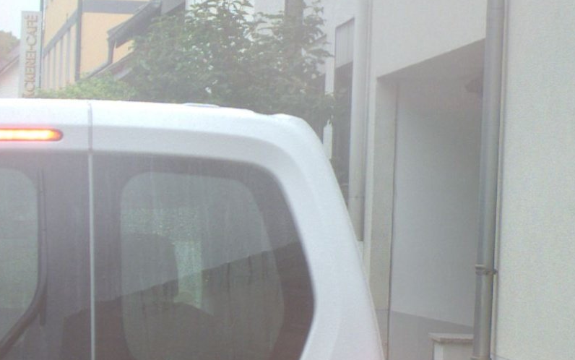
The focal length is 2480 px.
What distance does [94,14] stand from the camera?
194 ft

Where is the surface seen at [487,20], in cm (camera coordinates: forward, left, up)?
(1544, -124, 98)

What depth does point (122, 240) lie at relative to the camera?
5.62 meters

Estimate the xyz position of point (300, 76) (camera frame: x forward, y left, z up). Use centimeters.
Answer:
(2046, -11, 85)

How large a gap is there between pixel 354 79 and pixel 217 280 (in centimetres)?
1719

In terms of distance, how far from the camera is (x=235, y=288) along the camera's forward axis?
5.60 metres

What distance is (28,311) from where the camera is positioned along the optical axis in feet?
18.2

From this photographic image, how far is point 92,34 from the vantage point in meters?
60.3

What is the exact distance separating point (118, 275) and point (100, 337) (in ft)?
0.48

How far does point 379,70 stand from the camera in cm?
1998

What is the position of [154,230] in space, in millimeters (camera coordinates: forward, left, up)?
(5567, 298, -113)

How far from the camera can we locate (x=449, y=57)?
16938 millimetres

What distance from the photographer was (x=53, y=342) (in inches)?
217

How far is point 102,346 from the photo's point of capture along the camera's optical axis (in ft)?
18.2
